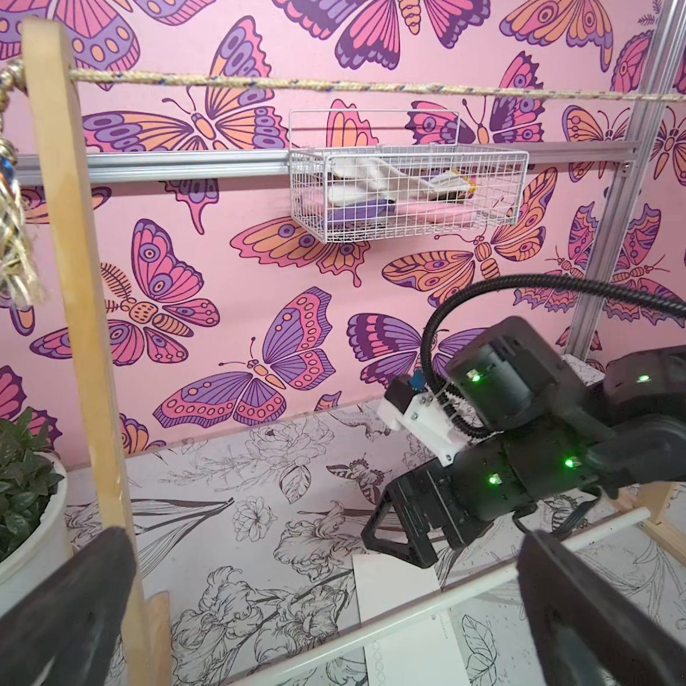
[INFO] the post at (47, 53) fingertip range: 0.171 m
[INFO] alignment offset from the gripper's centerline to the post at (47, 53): left by 0.094 m and up by 0.106 m
